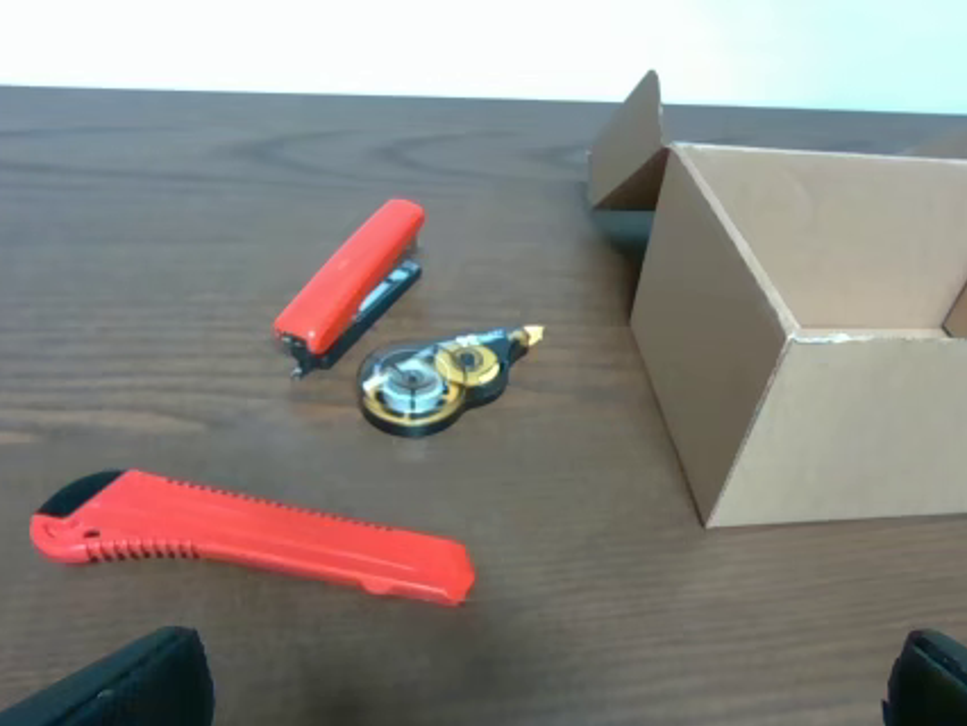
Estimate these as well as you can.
The gap between the jaw tips and the box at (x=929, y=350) is about 7.8 in.
